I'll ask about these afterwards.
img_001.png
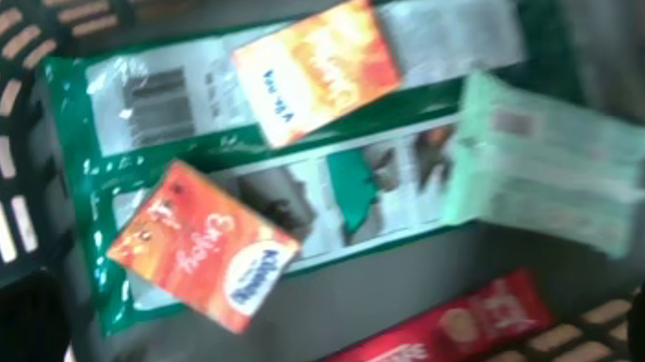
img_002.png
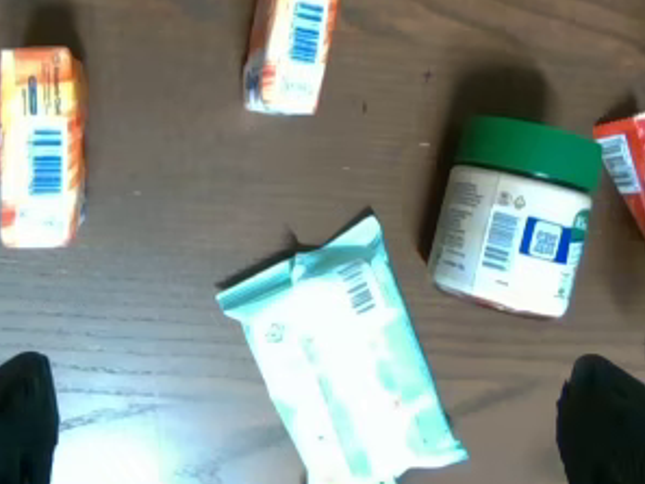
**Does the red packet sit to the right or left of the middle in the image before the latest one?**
Left

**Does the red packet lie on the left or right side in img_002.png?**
Right

